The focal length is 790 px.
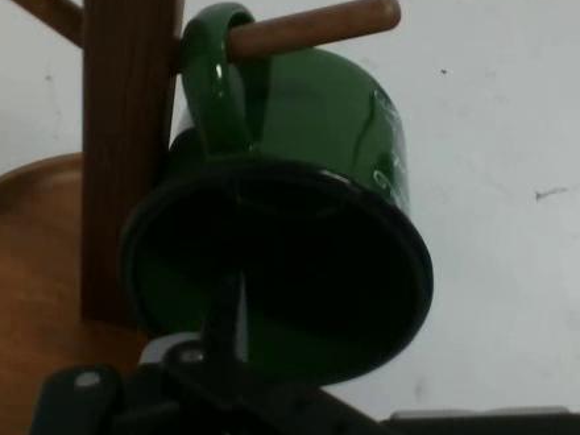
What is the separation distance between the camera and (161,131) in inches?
8.79

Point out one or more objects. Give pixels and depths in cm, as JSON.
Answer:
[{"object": "tree", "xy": [135, 75], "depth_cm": 20.5}, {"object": "mug", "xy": [297, 233], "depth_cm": 26.1}]

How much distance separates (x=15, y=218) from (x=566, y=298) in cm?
24.4

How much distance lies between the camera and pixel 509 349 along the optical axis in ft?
1.127

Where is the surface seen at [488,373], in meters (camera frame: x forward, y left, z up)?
(0.333, -0.082, -0.064)

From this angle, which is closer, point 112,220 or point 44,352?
point 112,220

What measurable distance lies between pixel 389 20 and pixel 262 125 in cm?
4.2

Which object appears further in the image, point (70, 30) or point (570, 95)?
point (570, 95)

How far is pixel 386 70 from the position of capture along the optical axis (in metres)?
0.464

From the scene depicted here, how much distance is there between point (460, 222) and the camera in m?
0.393

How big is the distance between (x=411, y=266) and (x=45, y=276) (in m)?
0.149

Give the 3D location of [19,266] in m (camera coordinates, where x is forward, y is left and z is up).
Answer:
(0.298, 0.101, -0.018)

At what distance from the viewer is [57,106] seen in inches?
15.00

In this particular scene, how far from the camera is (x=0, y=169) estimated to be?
0.348 metres

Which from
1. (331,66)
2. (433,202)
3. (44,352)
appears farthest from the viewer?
(433,202)

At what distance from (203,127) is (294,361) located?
0.255 feet

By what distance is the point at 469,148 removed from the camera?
0.432 meters

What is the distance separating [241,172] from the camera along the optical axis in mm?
198
